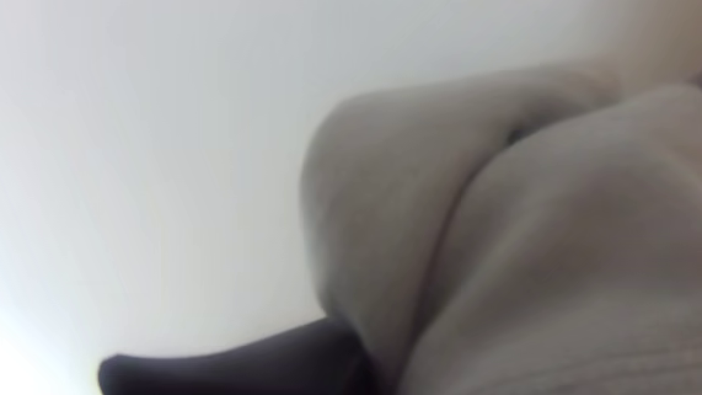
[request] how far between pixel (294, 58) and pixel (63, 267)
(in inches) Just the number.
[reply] 14.2
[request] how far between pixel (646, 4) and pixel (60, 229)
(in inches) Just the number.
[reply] 22.5
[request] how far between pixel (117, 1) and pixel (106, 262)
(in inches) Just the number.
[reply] 10.0
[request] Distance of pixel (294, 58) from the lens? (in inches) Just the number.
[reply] 11.2
